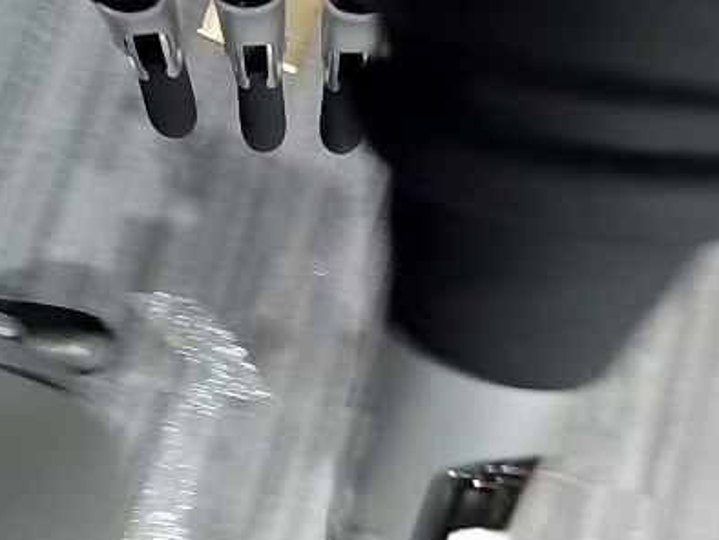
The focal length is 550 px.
how far the point at (404, 179) from the point at (462, 362)
(in mm) Tell me briefly. My estimate is 32 millimeters.
Estimate depth: the point at (668, 491). (in mm) Tell me briefly. It's roughly 797 millimeters from the lens.
Any idea how far the point at (260, 351) is from the point at (50, 37), in mm? Tell me briefly. roughly 402 millimeters
Where along the depth axis is the point at (404, 179), counting from the camera, in mm? Tell me briefly. The depth is 82 millimeters.
What is the distance between the camera and the point at (703, 338), in mm? Tell me briefly. Around 823 millimeters.
How far back from the lens is the point at (462, 362), in mm? Tell me briefly. Roughly 92 millimeters from the viewpoint.
which one is more distant the point at (718, 108) or the point at (260, 351)
Tell me briefly. Looks like the point at (260, 351).
How much distance lies between the point at (703, 338) and the point at (668, 491), point to point, in mm? Tell me briefly. The distance is about 224 millimeters.
